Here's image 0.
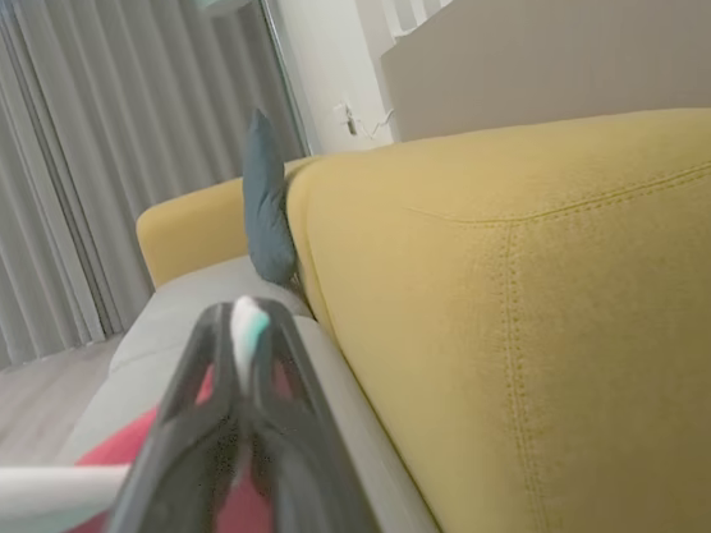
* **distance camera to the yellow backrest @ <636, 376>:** 16.4 in.
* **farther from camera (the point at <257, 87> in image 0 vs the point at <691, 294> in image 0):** The point at <257, 87> in image 0.
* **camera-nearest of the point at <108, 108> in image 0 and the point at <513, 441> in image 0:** The point at <513, 441> in image 0.
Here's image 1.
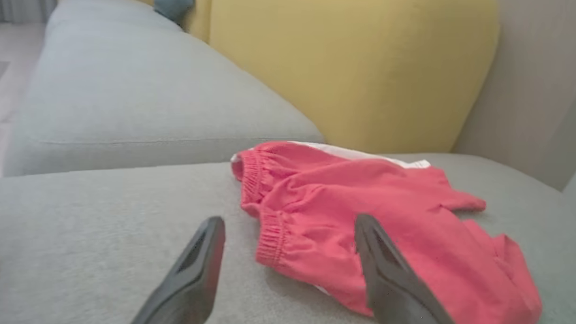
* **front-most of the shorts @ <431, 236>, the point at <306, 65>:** The shorts @ <431, 236>.
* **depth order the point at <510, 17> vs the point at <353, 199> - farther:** The point at <510, 17>.
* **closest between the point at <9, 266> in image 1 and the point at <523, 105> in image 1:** The point at <9, 266> in image 1.
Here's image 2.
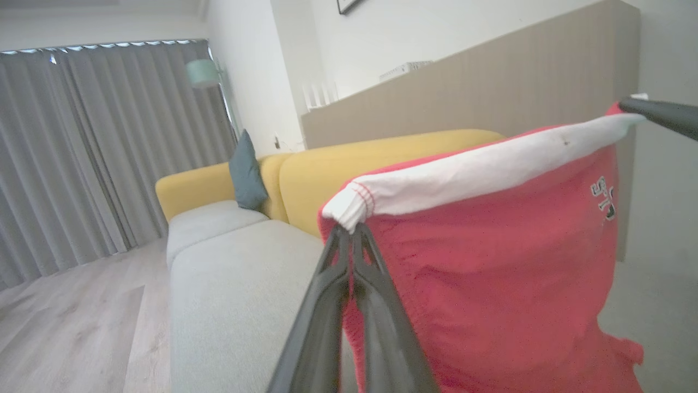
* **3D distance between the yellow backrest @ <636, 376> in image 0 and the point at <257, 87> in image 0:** 133.5 in.
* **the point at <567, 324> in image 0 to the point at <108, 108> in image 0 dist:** 136.9 in.
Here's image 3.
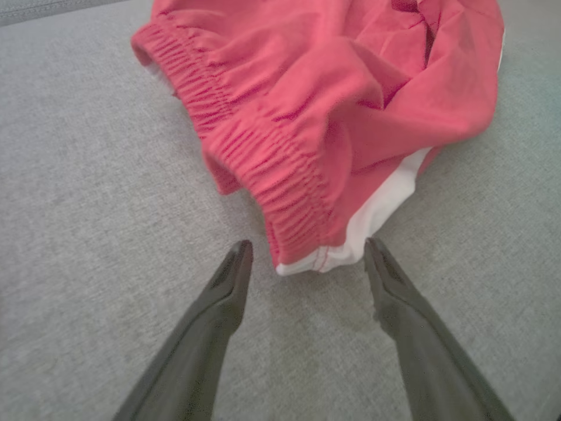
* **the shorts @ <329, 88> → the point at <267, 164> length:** 1.3 in.
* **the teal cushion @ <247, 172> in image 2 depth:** 65.1 in.
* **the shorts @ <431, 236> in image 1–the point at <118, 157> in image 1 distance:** 17.6 in.
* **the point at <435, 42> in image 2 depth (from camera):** 42.7 in.
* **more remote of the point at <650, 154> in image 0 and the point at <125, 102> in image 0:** The point at <125, 102> in image 0.
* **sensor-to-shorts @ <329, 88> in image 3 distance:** 3.5 in.
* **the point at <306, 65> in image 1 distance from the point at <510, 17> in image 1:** 17.8 in.
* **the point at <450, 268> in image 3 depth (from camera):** 5.0 in.
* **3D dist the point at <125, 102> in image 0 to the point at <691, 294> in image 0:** 137.1 in.
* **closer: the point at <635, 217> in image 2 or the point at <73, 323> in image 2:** The point at <635, 217> in image 2.
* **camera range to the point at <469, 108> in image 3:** 6.3 in.
